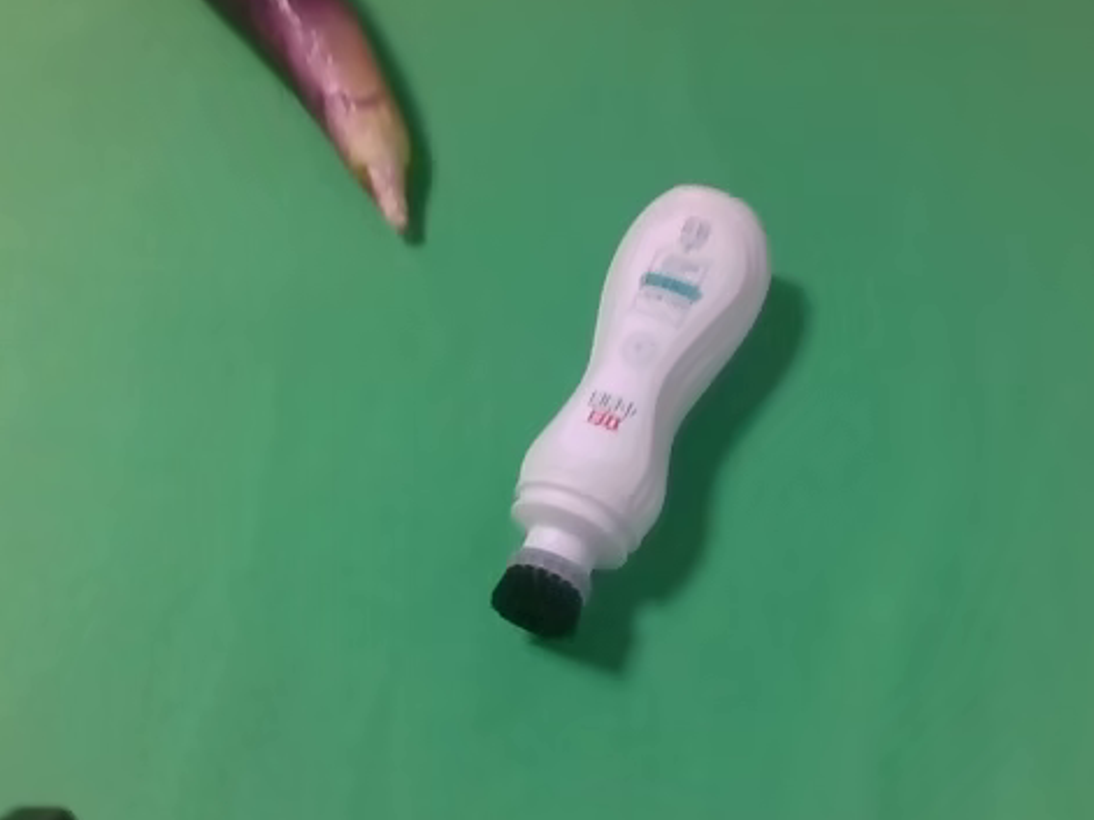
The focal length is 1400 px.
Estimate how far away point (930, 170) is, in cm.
48.5
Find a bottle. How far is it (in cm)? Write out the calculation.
Location: (691, 268)
Edge pixels: (518, 625), (730, 197)
Apparent size = √((730 − 518)² + (625 − 197)²) = 478 px
Real size ≈ 15.0 cm
Distance from the camera = focal length × real size ÷ apparent size = 1400 × 15.0 ÷ 478 = 43.9 cm
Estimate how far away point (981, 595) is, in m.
0.42
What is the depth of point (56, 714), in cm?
42.0
